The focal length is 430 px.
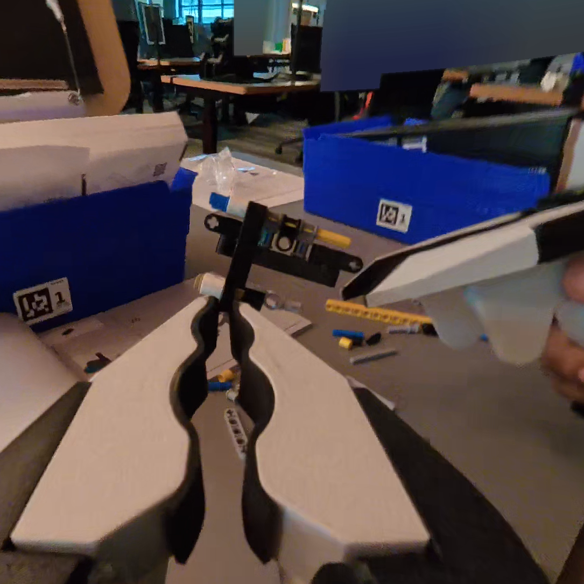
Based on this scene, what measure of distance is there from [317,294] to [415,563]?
354 mm

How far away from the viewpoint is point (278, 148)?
4013mm

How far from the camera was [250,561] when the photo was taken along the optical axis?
181 mm

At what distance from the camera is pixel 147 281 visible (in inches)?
14.42

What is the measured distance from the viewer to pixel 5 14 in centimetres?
39.3

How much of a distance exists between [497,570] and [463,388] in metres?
0.267

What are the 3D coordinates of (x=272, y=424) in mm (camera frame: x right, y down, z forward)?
(-4, 27, 83)

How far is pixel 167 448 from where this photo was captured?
0.243 ft

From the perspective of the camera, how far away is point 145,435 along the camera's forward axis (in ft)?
0.250

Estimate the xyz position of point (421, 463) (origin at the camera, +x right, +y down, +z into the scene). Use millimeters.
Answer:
(22, 31, 78)

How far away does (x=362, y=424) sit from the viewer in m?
0.085

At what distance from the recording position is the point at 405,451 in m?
0.080

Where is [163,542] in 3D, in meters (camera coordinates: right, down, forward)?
(-0.021, 0.040, 0.063)

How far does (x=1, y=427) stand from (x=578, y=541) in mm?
295

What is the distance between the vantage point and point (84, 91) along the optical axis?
0.441 meters
